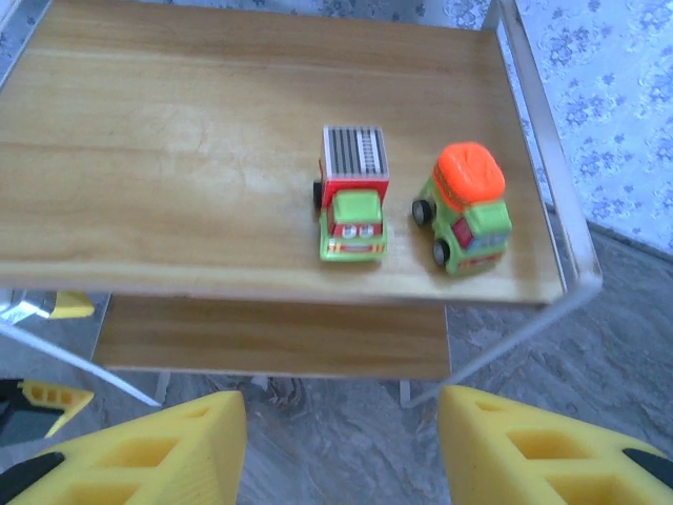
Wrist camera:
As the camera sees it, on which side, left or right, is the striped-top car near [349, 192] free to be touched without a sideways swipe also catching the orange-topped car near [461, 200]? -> left
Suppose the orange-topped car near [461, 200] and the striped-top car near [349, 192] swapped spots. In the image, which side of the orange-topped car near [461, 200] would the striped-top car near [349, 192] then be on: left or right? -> right
